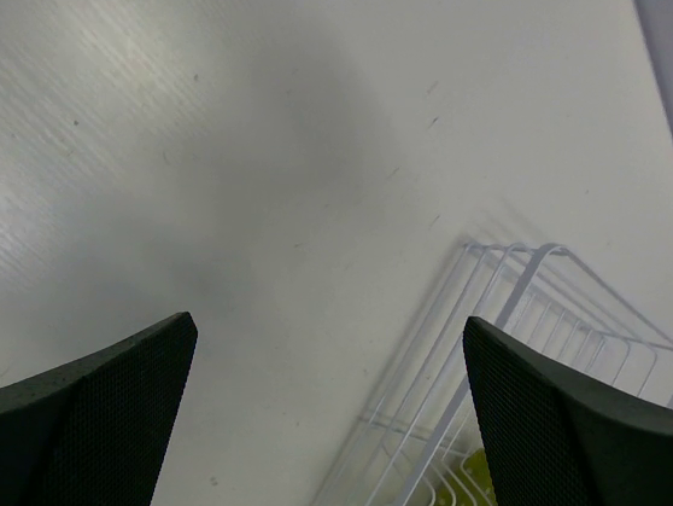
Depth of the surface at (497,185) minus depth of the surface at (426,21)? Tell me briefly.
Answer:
7.2 centimeters more distance.
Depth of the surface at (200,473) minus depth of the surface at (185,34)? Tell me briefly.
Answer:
7.6 centimeters more distance.
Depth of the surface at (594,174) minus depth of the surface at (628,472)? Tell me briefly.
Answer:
44.9 centimeters more distance.
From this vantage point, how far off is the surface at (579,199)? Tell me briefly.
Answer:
It's 50.9 centimeters away.
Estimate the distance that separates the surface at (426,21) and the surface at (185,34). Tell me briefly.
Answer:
It's about 18.9 centimeters.
